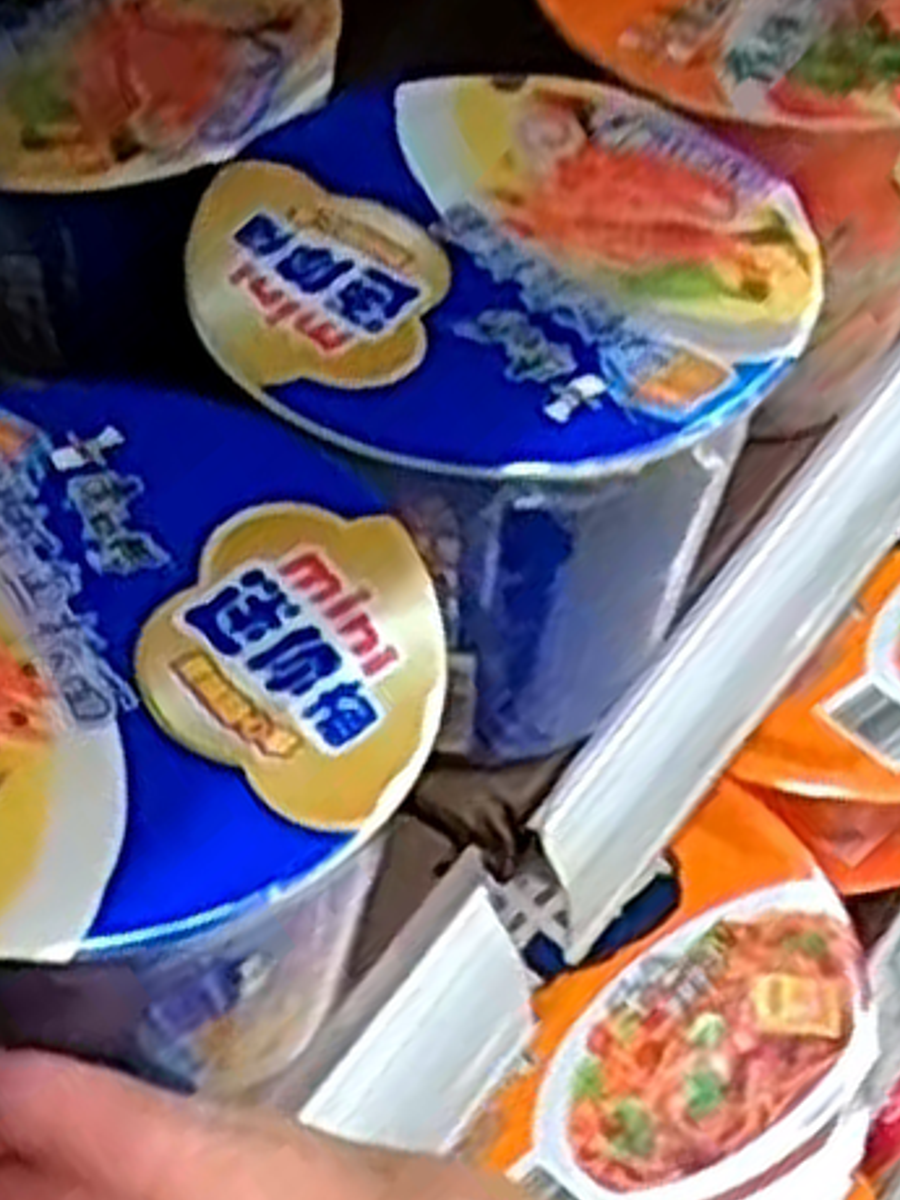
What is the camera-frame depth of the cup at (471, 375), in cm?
35.6
